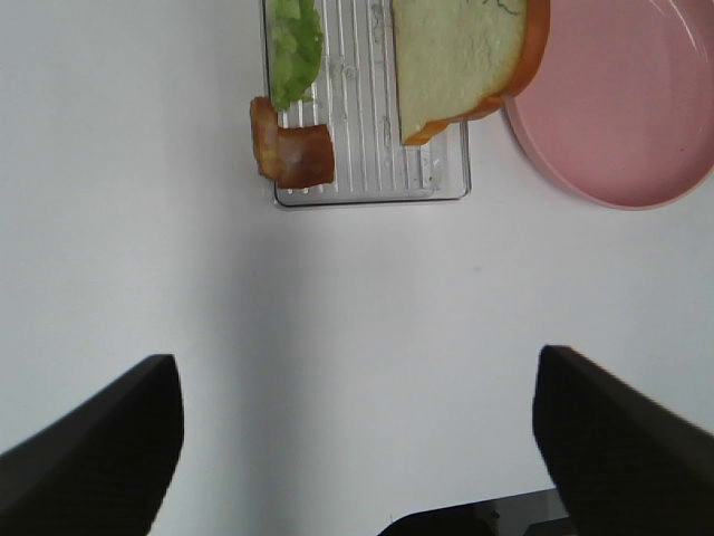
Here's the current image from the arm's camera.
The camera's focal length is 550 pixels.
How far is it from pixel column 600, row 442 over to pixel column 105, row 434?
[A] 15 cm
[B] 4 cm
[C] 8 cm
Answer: C
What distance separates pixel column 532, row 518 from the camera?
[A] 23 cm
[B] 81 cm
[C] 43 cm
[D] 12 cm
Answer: C
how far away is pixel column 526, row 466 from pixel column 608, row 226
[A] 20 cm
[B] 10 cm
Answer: A
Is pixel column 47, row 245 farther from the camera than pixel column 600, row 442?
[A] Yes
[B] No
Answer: A
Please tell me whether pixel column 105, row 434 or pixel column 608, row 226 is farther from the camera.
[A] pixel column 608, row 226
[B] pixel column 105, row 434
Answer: A
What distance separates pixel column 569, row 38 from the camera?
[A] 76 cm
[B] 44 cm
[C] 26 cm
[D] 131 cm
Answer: B
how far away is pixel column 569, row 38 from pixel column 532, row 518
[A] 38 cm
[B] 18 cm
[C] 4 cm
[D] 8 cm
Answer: A
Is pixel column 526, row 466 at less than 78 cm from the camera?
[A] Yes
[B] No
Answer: A
